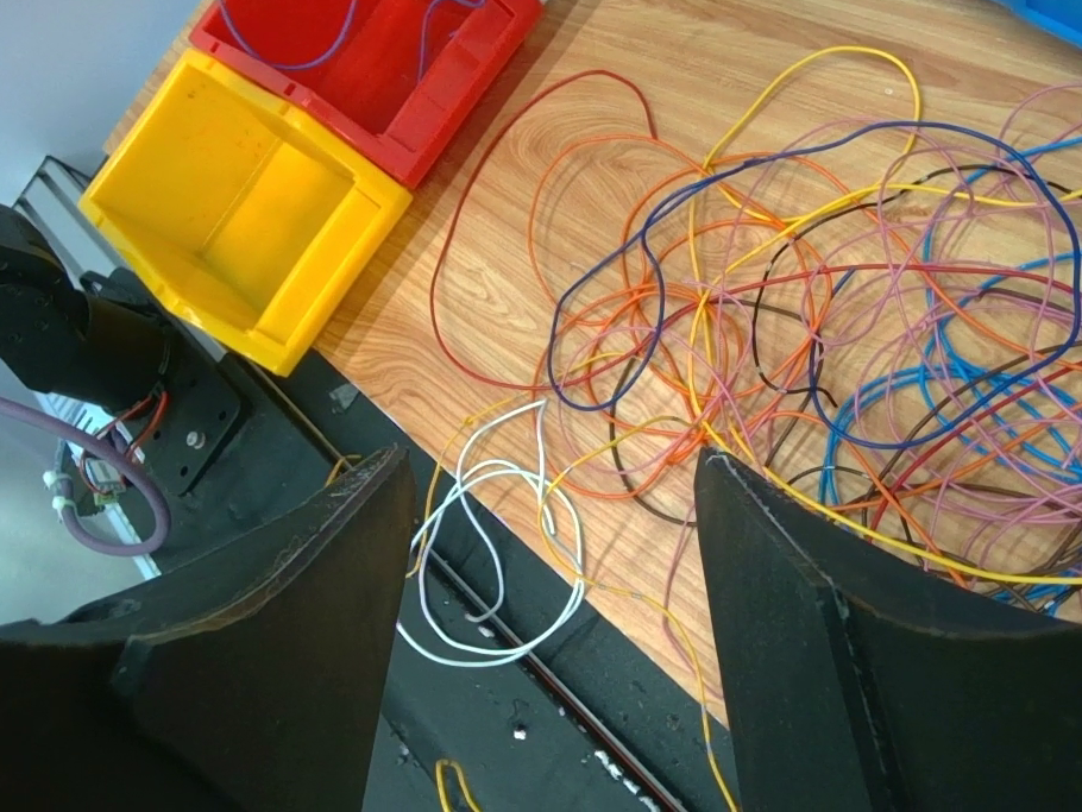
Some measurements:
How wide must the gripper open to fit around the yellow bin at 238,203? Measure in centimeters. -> Approximately 12.1 centimeters.
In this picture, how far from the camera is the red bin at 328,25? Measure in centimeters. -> 49.7 centimeters or so.
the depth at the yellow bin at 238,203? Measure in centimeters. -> Around 51.3 centimeters.
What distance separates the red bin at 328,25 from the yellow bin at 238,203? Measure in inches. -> Best guess: 5.2 inches.
